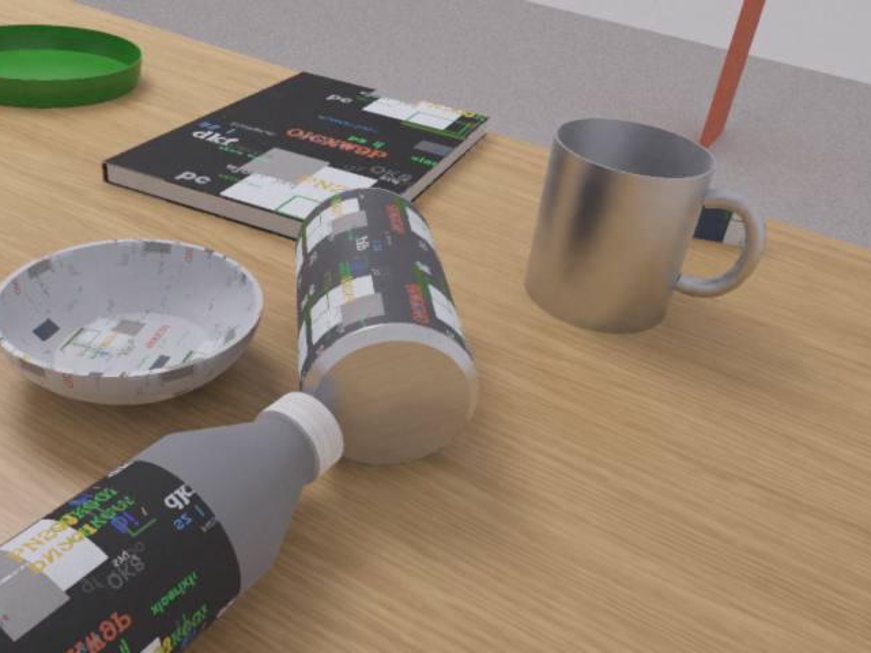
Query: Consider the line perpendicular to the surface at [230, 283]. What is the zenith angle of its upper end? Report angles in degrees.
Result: 68°
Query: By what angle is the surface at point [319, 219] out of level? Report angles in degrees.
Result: 46°
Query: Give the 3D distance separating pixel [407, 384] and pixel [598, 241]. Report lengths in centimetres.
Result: 15.0 centimetres
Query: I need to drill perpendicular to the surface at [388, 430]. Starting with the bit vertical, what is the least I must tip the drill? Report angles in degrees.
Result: 90°
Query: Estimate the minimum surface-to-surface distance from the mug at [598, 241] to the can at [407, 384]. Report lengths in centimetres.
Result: 6.2 centimetres
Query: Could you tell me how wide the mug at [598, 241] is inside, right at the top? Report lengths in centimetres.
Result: 7.8 centimetres
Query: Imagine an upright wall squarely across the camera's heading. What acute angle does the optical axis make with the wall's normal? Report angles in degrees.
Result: 33°
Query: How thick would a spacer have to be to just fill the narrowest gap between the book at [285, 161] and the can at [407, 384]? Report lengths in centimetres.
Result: 4.8 centimetres
